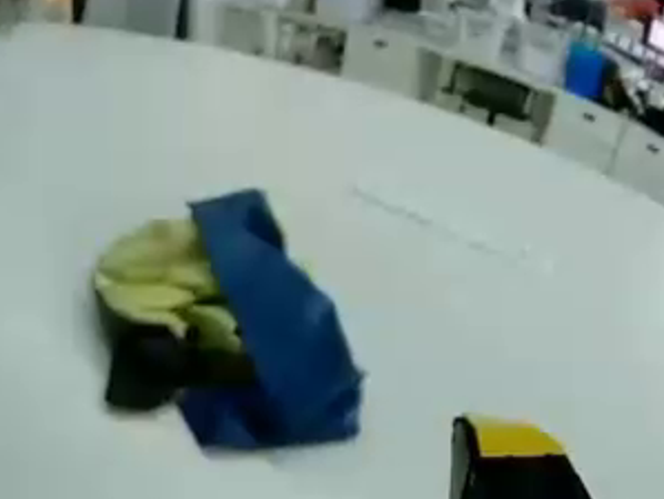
Could you figure out which of the spot at column 545, row 398 and the spot at column 254, row 398 is farther away?
A. the spot at column 545, row 398
B. the spot at column 254, row 398
=> A
Please tell me the depth of the spot at column 276, row 362 as seen from the camera.
A. 12.1in
B. 5.8in
=> A
How far off is the spot at column 565, row 313 from the spot at column 56, row 187?
A. 25.0in
B. 15.7in
C. 9.8in
=> A
how far is it the spot at column 3, row 278 to the spot at column 545, row 398
A. 8.1in
B. 20.3in
C. 5.1in
D. 12.8in
=> B
Between the spot at column 3, row 278 and the spot at column 565, row 313, what's closest to the camera?
A. the spot at column 3, row 278
B. the spot at column 565, row 313
=> A
Can you tell how far the spot at column 56, row 187 is from the camera?
A. 19.7in
B. 8.4in
C. 30.1in
D. 12.9in
=> A
